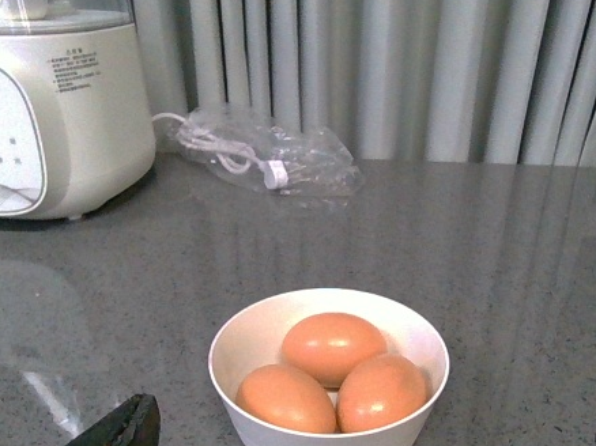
the white bowl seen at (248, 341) L-R distance from jaws	left: 51 millimetres
the white appliance left/right of gripper	left
approach-axis distance from the jaw tips to the white bowl	168 millimetres
jaw tip to the egg seen at (384, 389) distance	154 millimetres
the white appliance z distance from camera	429 millimetres
